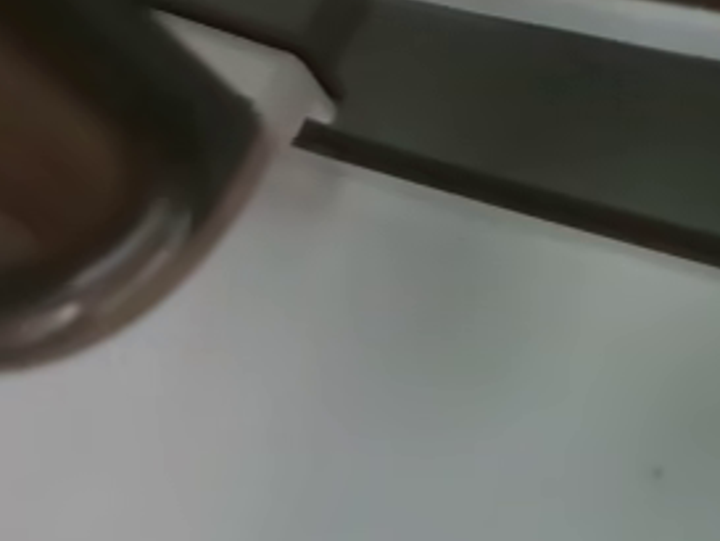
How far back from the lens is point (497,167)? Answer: Somewhere near 30.0 centimetres.
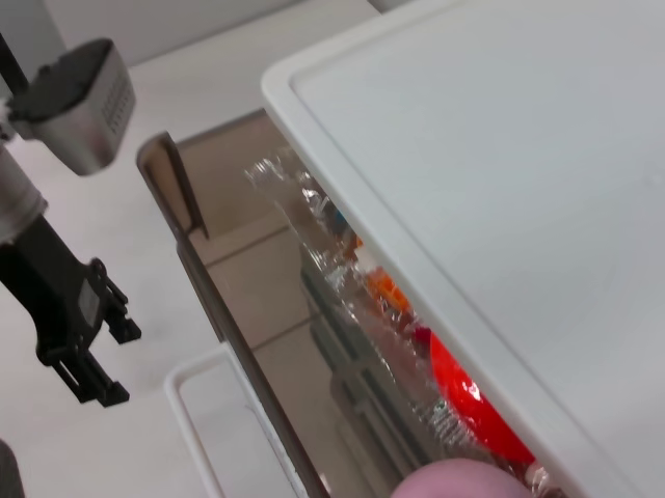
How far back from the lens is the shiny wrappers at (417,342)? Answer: Somewhere near 30.2 centimetres.
